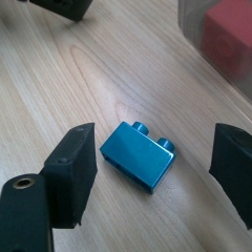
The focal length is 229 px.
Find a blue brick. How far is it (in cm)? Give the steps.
Pixel: (139, 156)
Edges: (114, 132), (166, 171)
Size in pixels = sqrt((166 - 114)**2 + (171 - 132)**2) = 65 px
Actual size ~ 3.1 cm
Depth = focal length * actual size / size in pixels = 229 * 3.1 / 65 = 10.9 cm
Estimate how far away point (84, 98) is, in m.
0.14
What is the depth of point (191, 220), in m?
0.11
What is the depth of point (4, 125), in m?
0.14
